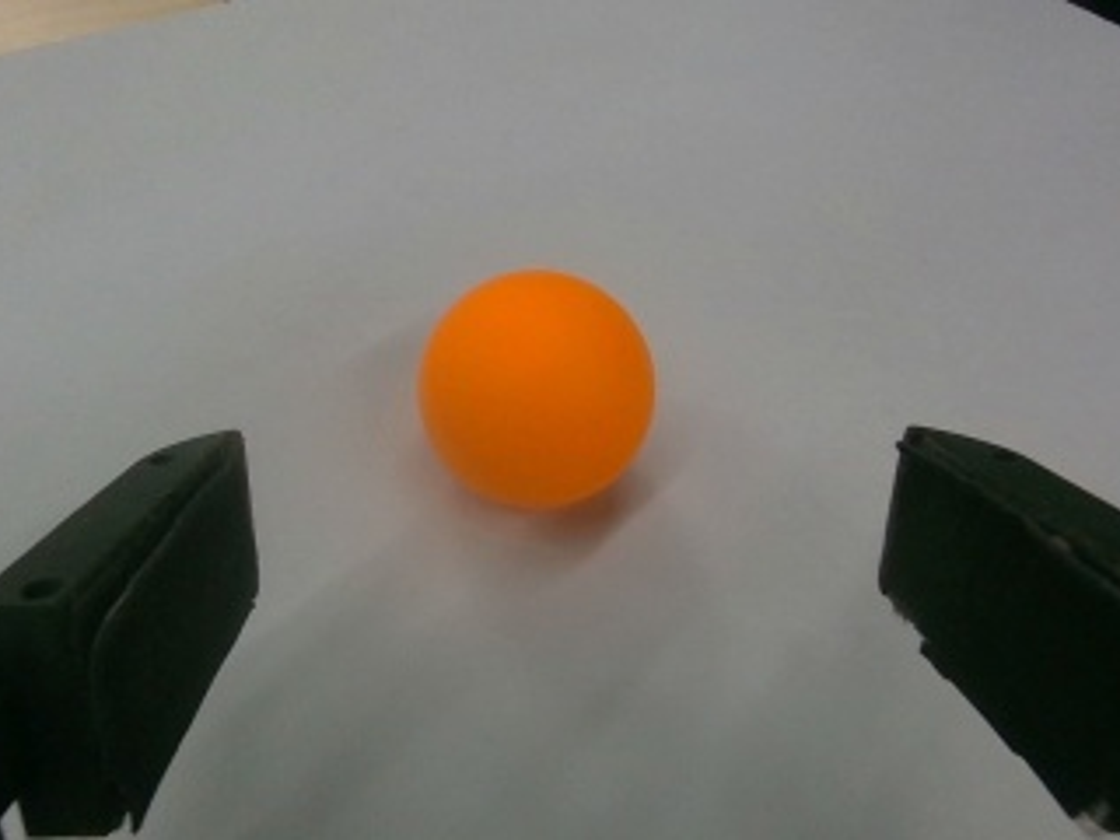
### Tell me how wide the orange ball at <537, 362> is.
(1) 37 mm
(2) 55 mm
(1)

